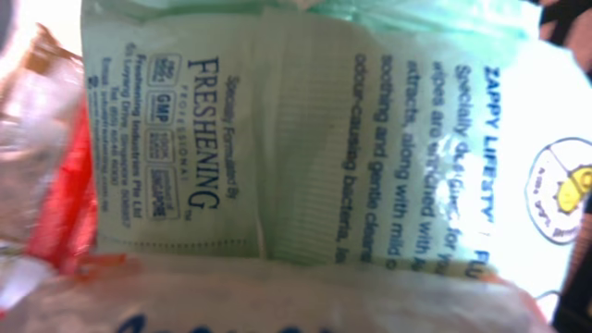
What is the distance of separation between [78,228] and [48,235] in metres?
0.014

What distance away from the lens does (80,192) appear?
12.4 centimetres

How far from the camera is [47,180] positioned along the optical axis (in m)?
0.133

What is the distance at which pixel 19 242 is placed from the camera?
0.129 metres

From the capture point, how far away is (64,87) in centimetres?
14.2

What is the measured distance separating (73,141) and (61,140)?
31 mm

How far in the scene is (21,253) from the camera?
4.96 inches

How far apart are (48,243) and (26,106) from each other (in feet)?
0.234

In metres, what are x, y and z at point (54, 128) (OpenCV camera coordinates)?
(-0.120, -0.019, 0.146)

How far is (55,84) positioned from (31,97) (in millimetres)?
15

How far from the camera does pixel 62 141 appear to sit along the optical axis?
14.4 centimetres

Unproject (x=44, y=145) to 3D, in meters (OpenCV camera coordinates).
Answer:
(-0.123, -0.011, 0.145)

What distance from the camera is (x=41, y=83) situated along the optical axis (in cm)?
14.3

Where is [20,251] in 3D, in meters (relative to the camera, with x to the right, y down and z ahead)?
(-0.118, 0.036, 0.127)

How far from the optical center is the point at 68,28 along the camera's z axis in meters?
0.137

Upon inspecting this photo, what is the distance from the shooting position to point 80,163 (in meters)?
0.123
